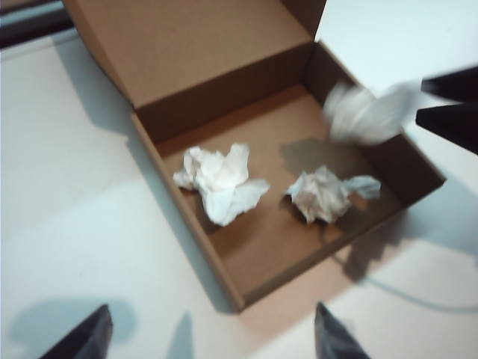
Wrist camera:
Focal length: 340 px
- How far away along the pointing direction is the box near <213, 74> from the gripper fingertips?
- 258 mm.
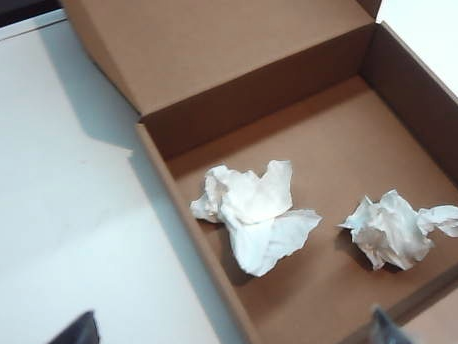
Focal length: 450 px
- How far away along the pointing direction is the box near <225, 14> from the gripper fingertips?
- 285 mm.
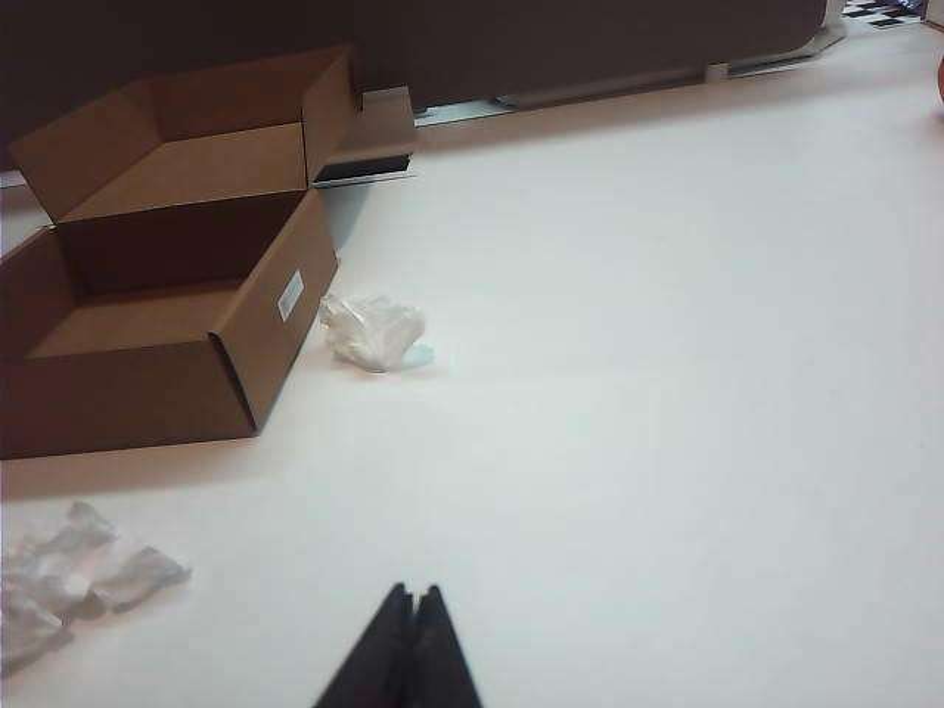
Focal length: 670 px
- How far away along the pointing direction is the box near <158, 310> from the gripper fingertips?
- 353 mm.
